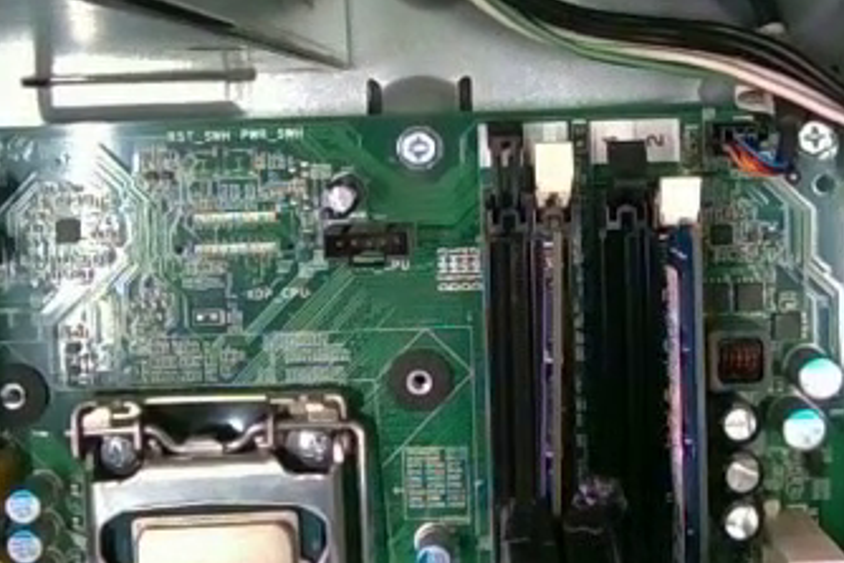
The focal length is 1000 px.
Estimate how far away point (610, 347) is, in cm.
17.2
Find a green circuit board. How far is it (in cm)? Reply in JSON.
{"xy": [117, 256], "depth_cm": 18.4}
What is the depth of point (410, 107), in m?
0.193
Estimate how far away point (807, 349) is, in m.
0.183
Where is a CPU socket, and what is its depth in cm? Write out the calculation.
Pixel: (228, 513)
Edges: (91, 551), (370, 521)
Apparent size = sqrt((370 - 91)**2 + (551 - 521)**2) = 281 px
Physical size ~ 5.0 cm
Distance from the camera = focal length * physical size / apparent size = 1000 * 5.0 / 281 = 17.8 cm
